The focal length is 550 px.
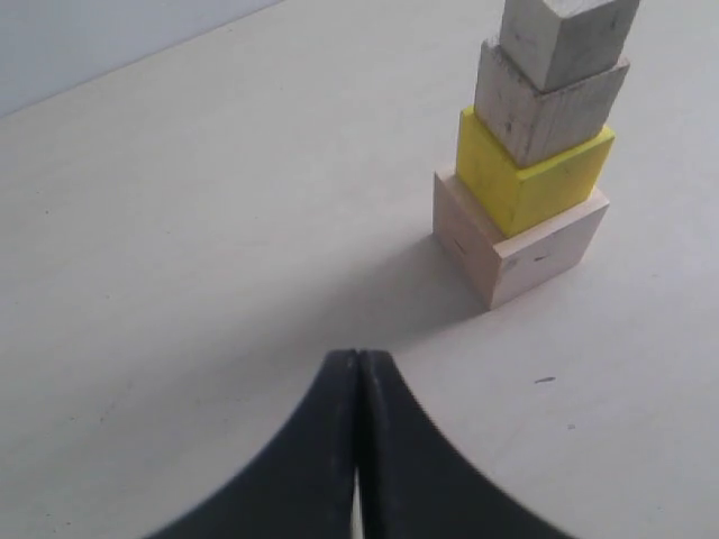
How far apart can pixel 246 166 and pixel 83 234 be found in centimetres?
15.0

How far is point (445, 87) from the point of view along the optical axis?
20.16 inches

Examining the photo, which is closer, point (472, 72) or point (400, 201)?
point (400, 201)

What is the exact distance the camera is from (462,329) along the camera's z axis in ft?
1.287

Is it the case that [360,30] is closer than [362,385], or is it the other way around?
[362,385]

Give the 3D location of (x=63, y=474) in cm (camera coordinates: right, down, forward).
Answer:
(-19.8, 15.5, 37.6)

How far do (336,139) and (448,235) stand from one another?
0.499ft

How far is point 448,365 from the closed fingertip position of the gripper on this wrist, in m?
0.273

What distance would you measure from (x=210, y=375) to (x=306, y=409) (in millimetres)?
331

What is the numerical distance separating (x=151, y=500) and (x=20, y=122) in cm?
40.5

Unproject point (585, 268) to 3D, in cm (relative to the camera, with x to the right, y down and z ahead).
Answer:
(16.6, 1.8, 40.4)

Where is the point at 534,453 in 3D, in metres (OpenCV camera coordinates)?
(0.110, 0.130, 0.346)

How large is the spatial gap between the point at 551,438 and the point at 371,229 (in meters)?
0.197

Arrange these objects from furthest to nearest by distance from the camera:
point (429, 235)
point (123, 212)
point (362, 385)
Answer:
point (123, 212) > point (429, 235) > point (362, 385)

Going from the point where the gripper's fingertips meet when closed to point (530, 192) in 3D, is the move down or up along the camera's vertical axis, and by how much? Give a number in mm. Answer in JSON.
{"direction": "up", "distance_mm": 60}

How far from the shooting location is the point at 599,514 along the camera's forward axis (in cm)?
32.6

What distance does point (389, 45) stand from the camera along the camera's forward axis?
21.62 inches

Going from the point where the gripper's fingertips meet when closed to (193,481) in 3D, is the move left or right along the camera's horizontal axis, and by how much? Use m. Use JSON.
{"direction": "left", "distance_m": 0.108}

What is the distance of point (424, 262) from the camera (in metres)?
0.423

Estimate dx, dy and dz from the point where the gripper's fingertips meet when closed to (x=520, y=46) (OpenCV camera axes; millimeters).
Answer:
(74, -123, 138)

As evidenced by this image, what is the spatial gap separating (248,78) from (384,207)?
0.211 m

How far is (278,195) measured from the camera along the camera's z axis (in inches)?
18.63

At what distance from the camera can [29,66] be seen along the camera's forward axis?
1.743ft

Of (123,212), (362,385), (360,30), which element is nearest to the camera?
(362,385)

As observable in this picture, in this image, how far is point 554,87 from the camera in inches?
9.85

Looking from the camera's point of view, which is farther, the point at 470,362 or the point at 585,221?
the point at 470,362

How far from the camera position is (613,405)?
0.355 meters
